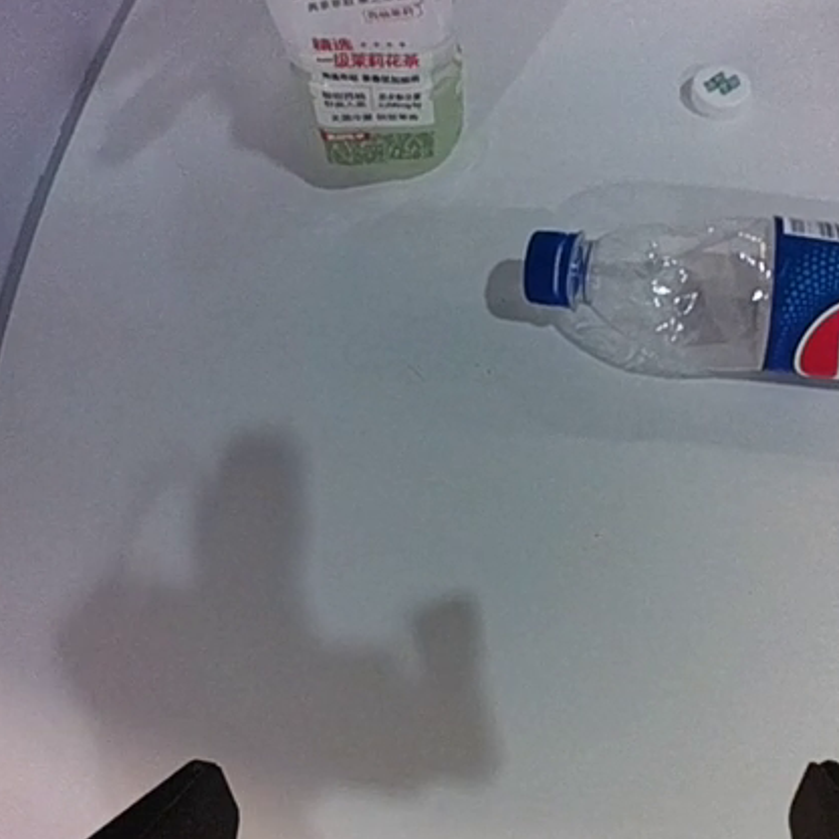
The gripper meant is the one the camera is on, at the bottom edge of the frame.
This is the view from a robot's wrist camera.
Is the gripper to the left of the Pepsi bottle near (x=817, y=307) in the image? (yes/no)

Yes.

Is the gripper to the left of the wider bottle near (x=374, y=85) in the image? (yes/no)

No.

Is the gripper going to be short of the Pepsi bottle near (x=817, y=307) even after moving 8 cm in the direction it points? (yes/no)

Yes.

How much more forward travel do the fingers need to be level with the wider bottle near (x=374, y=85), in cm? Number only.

24.7

